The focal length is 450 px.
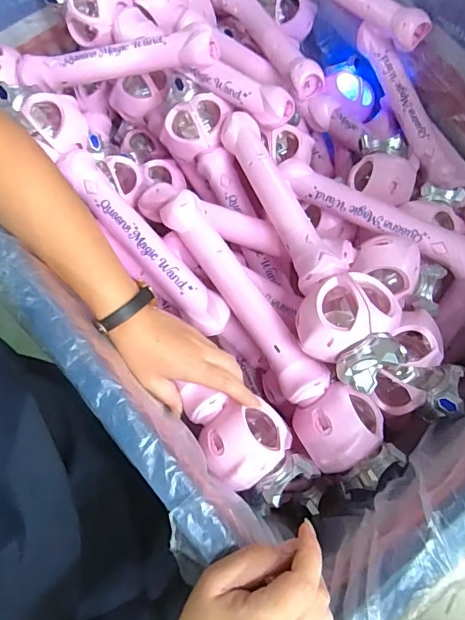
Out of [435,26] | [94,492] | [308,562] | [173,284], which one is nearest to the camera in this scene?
[308,562]

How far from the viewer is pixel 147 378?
41.1cm

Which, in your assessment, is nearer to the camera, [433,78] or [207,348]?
[207,348]

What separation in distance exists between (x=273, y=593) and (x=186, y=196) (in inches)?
14.72

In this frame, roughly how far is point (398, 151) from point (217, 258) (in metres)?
0.305

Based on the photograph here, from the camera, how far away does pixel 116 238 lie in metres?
0.498

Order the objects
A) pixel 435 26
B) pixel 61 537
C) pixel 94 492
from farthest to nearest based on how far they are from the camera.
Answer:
pixel 435 26
pixel 94 492
pixel 61 537

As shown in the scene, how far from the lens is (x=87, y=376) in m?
0.335

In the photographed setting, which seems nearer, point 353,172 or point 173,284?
point 173,284

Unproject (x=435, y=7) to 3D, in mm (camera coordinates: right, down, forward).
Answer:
(268, -399, 583)

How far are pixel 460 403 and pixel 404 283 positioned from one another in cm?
13.4

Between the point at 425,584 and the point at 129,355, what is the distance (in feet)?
0.929

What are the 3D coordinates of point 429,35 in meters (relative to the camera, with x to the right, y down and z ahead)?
(0.268, -0.373, 0.602)

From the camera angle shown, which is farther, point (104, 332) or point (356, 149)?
point (356, 149)

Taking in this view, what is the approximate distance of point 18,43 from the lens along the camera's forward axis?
25.49 inches

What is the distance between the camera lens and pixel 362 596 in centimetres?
30.1

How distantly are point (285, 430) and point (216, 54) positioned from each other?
458 mm

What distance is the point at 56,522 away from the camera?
0.379m

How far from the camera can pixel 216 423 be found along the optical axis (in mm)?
419

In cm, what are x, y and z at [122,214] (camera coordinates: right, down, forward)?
(-12.2, -10.6, 49.6)

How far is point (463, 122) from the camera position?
0.646m

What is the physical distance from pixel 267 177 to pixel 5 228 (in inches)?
11.24

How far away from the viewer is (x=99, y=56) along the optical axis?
554 millimetres
